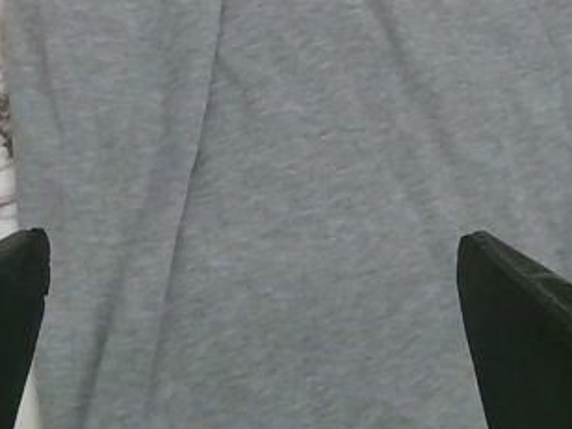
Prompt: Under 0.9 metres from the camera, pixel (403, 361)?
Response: yes

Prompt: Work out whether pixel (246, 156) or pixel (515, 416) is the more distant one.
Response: pixel (246, 156)

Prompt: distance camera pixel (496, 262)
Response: 0.126 metres

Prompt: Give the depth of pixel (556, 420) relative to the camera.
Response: 0.101 metres

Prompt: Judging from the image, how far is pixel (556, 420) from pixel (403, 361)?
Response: 0.264 metres

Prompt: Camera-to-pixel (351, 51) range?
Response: 0.375 metres

